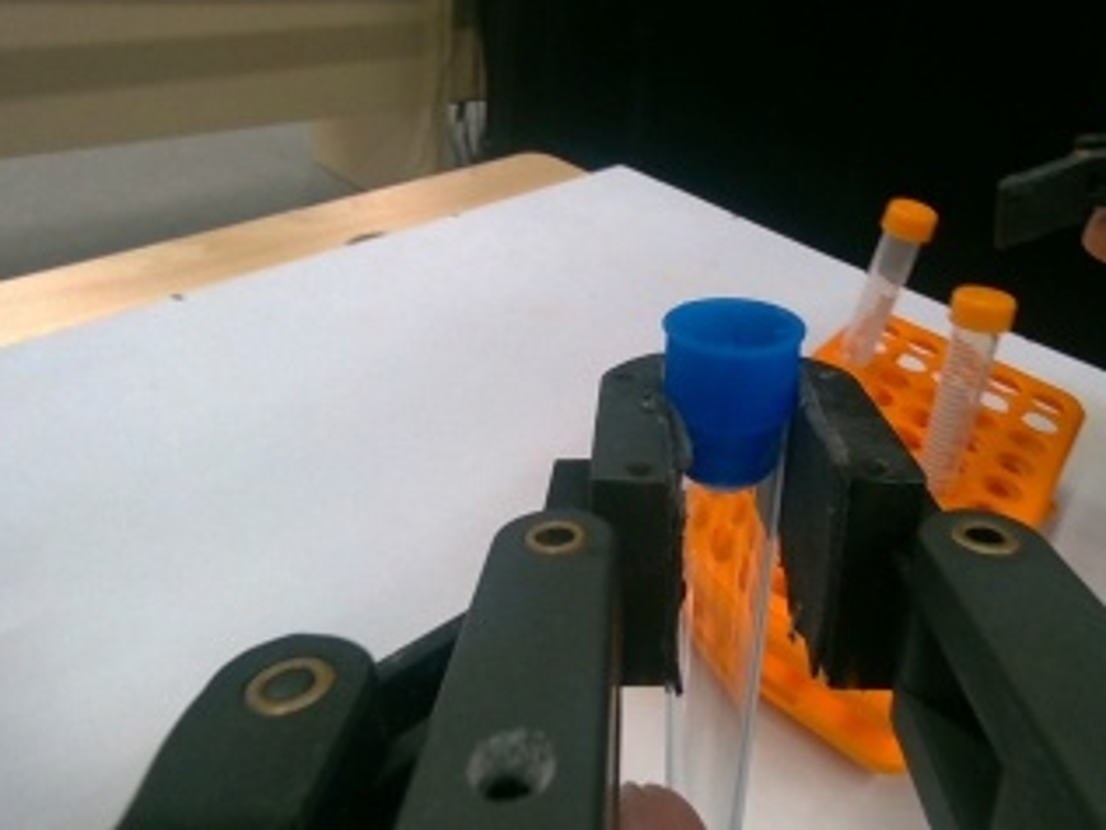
width across the blue cap:
0.6in
the blue cap longest visible dimension:
1.0in
depth reading for the blue cap:
3.7in
